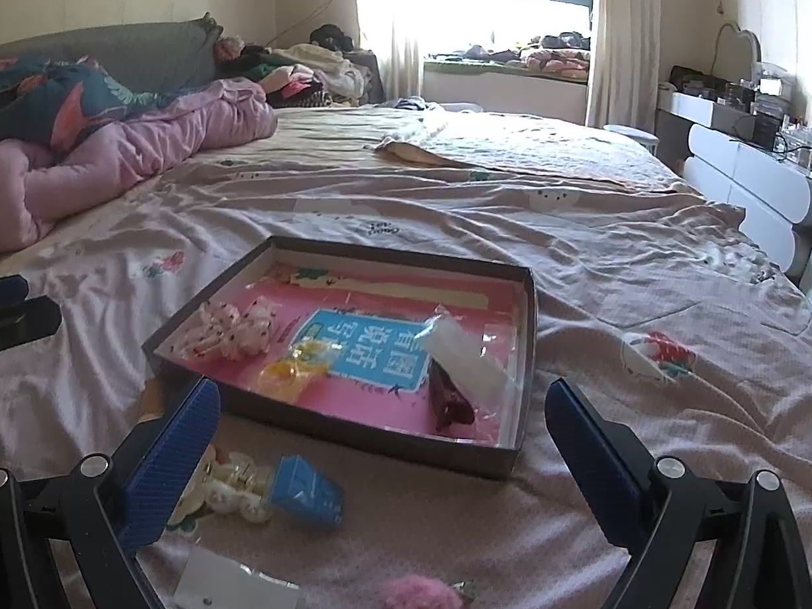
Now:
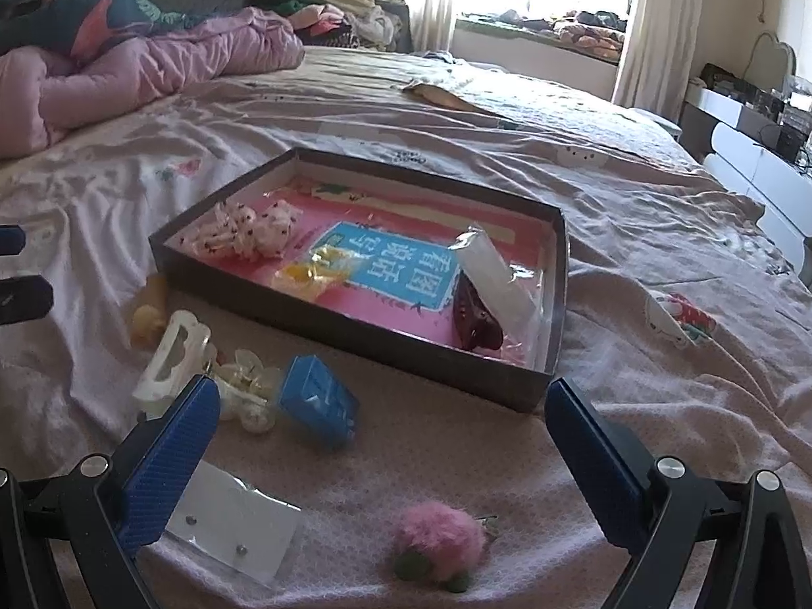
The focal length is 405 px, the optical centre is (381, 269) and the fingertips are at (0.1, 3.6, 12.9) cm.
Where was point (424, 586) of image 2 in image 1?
out of view
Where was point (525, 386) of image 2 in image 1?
[497, 460]
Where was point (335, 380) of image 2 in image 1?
[320, 475]
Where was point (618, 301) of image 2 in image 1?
[592, 353]
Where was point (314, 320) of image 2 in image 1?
[298, 418]
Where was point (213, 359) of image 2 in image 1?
[212, 458]
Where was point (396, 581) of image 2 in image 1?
out of view
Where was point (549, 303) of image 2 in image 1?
[521, 368]
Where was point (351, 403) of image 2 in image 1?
[336, 492]
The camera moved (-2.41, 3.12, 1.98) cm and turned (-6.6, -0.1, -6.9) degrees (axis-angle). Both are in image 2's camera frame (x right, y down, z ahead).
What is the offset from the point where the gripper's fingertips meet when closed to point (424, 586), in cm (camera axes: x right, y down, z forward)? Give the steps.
Match in image 1: out of view, so can't triangulate
Depth: about 12.6 cm
Right of the camera: about 1.7 cm
Down from the camera: about 12.8 cm
From the fingertips = (right, down, depth) - fingertips = (1.7, 12.8, 12.6) - (0.1, 3.6, 12.9) = (1.6, 9.2, -0.3) cm
If I closed now, would that point be between the fingertips? no
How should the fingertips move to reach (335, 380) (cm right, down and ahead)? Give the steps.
Match in image 1: (320, 475)
Lens distortion: too large to triangulate
Depth: about 20.1 cm
Right of the camera: about -2.3 cm
Down from the camera: about 5.7 cm
From the fingertips = (right, down, depth) - fingertips = (-2.3, 5.7, 20.1) - (0.1, 3.6, 12.9) = (-2.4, 2.1, 7.2) cm
If I closed now, would that point be between the fingertips? no
